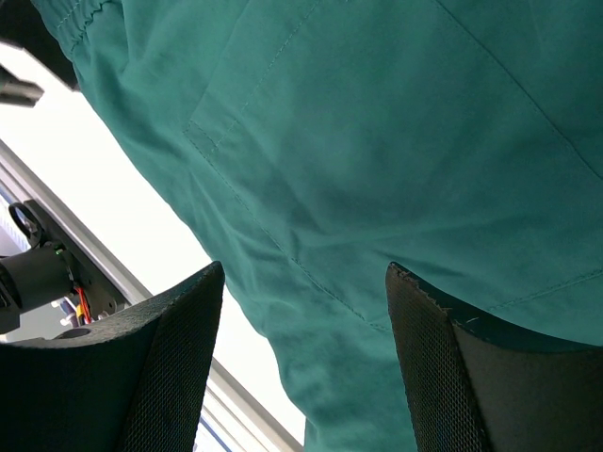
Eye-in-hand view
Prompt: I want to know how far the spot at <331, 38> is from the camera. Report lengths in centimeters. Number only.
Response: 13.9

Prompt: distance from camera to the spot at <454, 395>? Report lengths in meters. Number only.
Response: 0.086

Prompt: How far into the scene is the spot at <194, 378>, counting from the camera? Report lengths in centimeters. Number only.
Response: 10.2

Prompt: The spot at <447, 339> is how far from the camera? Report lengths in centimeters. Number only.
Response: 8.8

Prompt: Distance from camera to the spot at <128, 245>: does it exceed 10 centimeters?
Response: Yep.

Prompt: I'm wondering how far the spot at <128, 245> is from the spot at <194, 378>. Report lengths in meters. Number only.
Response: 0.301

